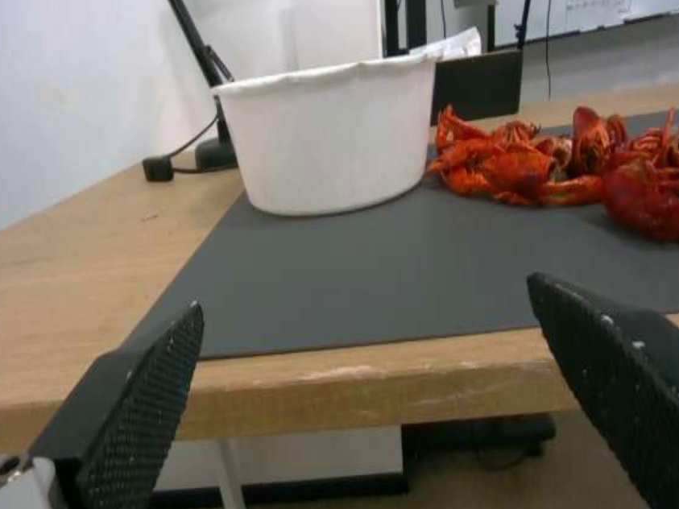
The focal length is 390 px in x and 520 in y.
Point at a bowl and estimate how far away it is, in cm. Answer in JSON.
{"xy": [331, 140], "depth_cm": 31.8}
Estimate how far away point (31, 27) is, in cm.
77.6
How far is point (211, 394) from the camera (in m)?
0.184
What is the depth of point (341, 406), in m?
0.181
